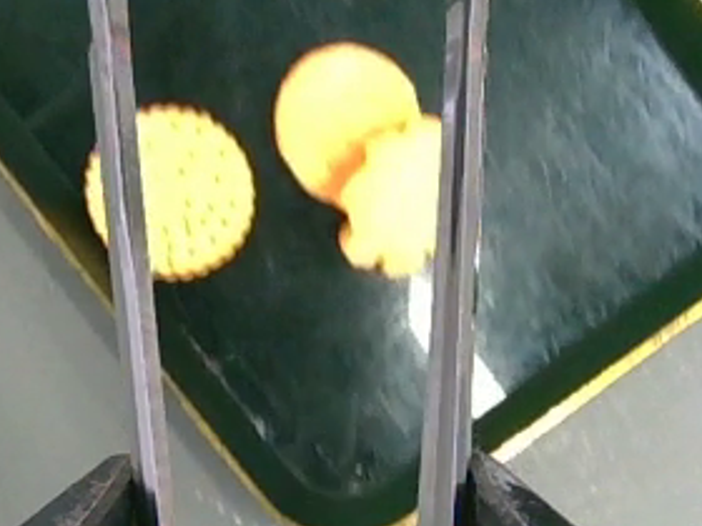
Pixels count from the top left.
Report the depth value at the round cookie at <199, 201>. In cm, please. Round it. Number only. 28
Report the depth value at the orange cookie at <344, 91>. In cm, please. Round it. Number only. 28
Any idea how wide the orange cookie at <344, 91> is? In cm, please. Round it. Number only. 3
